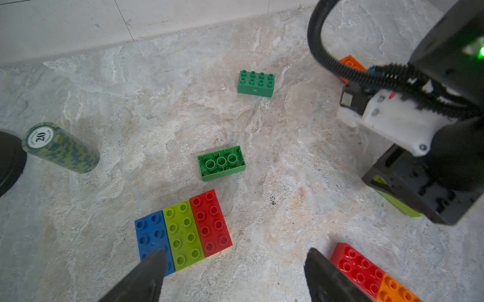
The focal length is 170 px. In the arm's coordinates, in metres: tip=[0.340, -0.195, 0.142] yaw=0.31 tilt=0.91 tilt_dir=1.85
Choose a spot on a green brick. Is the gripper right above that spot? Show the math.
Green brick: at (222, 162)
Where the gripper would land: (232, 248)
Gap right in the image ≈ -0.014 m
Gap up in the image ≈ 0.103 m
Image right, in the arm's axes = (cos(yaw), sin(yaw)) = (cos(0.31), sin(0.31)) = (0.952, 0.305)
Image up, in the arm's axes = (-sin(yaw), cos(yaw)) = (-0.305, 0.952)
Move = gap right × image right + gap up × image up = -0.014 × (0.952, 0.305) + 0.103 × (-0.305, 0.952) = (-0.045, 0.094) m
Target = tip + move = (0.340, -0.195) + (-0.045, 0.094) = (0.295, -0.101) m
Distance to move = √((-0.045)² + 0.094²) = 0.104 m
Lined up (within 0.02 m)? 0.104 ≥ 0.02, so no
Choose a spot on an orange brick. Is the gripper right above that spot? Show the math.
Orange brick: at (392, 293)
Where the gripper would land: (232, 248)
Gap right in the image ≈ 0.178 m
Gap up in the image ≈ -0.042 m
Image right, in the arm's axes = (cos(yaw), sin(yaw)) = (cos(0.31), sin(0.31)) = (0.952, 0.305)
Image up, in the arm's axes = (-sin(yaw), cos(yaw)) = (-0.305, 0.952)
Move = gap right × image right + gap up × image up = 0.178 × (0.952, 0.305) + (-0.042) × (-0.305, 0.952) = (0.182, 0.014) m
Target = tip + move = (0.340, -0.195) + (0.182, 0.014) = (0.522, -0.181) m
Distance to move = √(0.182² + 0.014²) = 0.183 m
Lined up (within 0.02 m)? 0.183 ≥ 0.02, so no
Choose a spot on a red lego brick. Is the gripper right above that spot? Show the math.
Red lego brick: at (214, 234)
Where the gripper would land: (232, 248)
Gap right in the image ≈ -0.020 m
Gap up in the image ≈ 0.014 m
Image right, in the arm's axes = (cos(yaw), sin(yaw)) = (cos(0.31), sin(0.31)) = (0.952, 0.305)
Image up, in the arm's axes = (-sin(yaw), cos(yaw)) = (-0.305, 0.952)
Move = gap right × image right + gap up × image up = -0.020 × (0.952, 0.305) + 0.014 × (-0.305, 0.952) = (-0.023, 0.007) m
Target = tip + move = (0.340, -0.195) + (-0.023, 0.007) = (0.317, -0.188) m
Distance to move = √((-0.023)² + 0.007²) = 0.024 m
Lined up (within 0.02 m)? 0.024 ≥ 0.02, so no
